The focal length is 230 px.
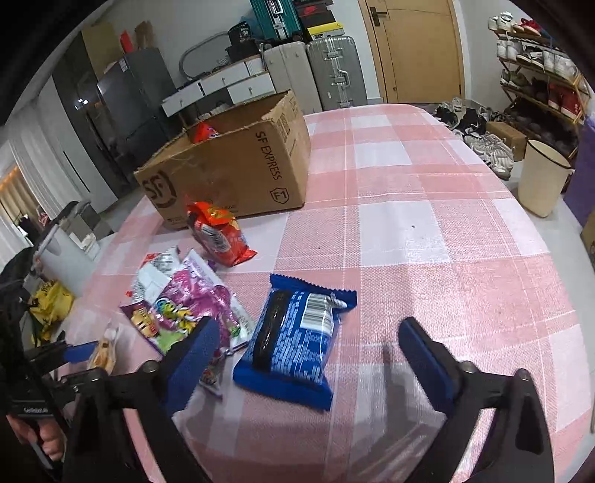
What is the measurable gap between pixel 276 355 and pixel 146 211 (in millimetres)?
460

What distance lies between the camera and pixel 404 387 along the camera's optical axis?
0.363ft

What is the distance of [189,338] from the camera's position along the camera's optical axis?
0.086 m

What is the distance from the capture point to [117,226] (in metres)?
1.801

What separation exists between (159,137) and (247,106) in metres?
2.041

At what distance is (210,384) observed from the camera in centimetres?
13.0

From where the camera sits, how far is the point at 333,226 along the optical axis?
0.210m

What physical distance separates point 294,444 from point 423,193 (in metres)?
0.244

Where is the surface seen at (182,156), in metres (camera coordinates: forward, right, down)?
(0.191, -0.128, -0.104)

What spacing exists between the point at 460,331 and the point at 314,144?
0.336m

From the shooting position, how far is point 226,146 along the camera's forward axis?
182 millimetres

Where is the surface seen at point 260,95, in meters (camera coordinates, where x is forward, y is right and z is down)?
(1.401, -0.365, -1.245)

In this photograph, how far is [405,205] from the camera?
205 millimetres

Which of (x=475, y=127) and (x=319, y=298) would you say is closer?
(x=319, y=298)

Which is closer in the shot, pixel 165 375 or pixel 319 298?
pixel 165 375

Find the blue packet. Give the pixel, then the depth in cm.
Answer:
[298, 342], 11.9 cm

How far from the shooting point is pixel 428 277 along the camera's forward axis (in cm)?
15.2

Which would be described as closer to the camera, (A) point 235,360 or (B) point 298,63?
(A) point 235,360
